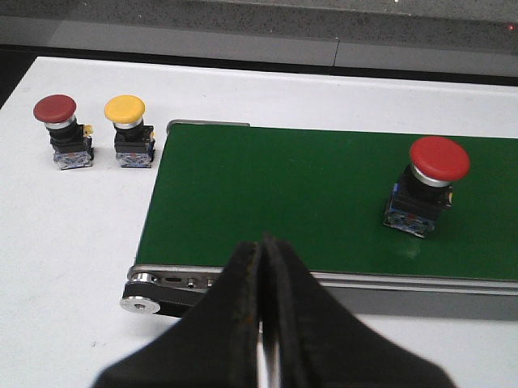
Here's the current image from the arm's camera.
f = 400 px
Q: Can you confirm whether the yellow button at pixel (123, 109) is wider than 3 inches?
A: nope
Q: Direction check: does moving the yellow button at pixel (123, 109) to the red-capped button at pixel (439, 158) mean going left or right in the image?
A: right
